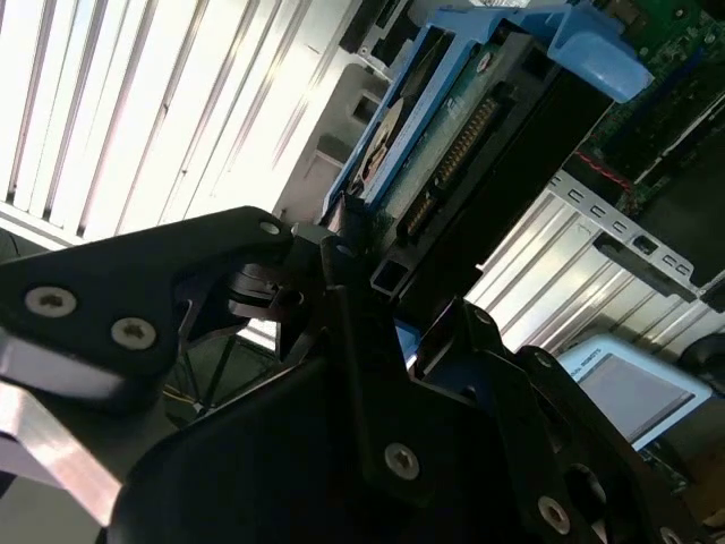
Question: Checking: how far is the disk @ (x=453, y=124) from my camera right now, in mm? Leave out the unit.
Answer: 123

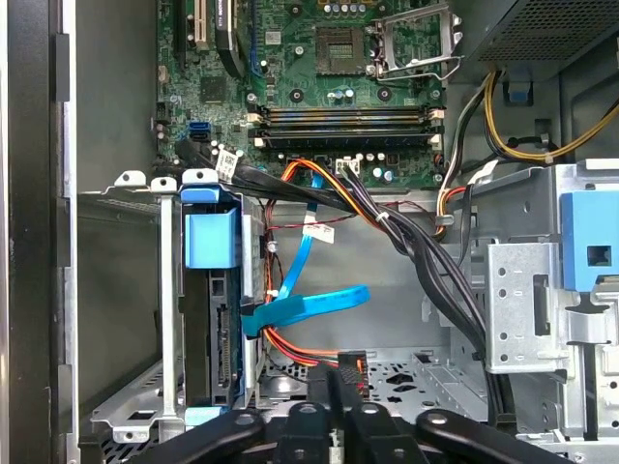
Question: Checking: how far is point (x=278, y=391) from my camera right now, in mm? Leave out the unit.
Answer: 264

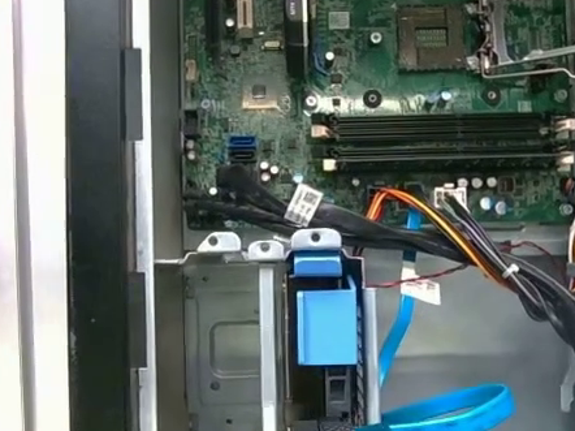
Question: Checking: how far is point (x=522, y=167) from my camera right now, in mm? Leave out the unit.
Answer: 321

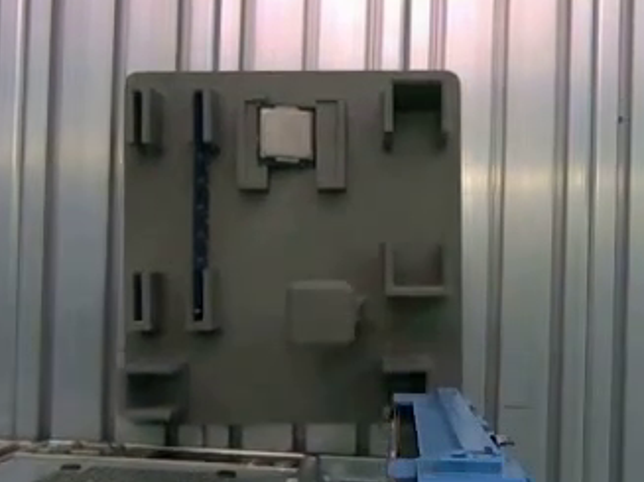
Question: Checking: how far is the grey tray @ (x=292, y=252) from my camera right now, in mm? Leave out the unit.
Answer: 488

